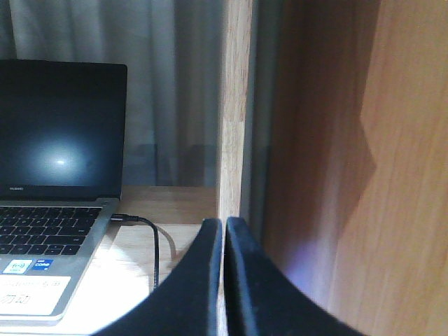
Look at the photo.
Suppose you drive the end effector forward by 10 centimetres. Would you still come up short of the paper at (25, 294)? True or false?
true
Shift needed to aim at the paper at (25, 294), excluding any forward motion? Spell it out.
left by nineteen centimetres, down by eighteen centimetres
